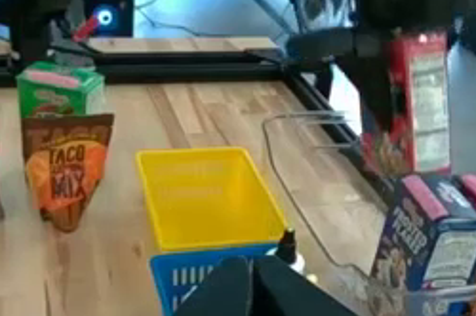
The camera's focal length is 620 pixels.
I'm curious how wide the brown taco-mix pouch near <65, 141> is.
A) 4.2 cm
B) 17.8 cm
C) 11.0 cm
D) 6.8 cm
D
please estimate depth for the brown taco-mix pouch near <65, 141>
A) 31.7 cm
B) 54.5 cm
B
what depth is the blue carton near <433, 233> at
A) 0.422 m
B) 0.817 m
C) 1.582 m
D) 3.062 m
A
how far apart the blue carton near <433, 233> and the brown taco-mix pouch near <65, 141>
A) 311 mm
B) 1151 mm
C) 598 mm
A
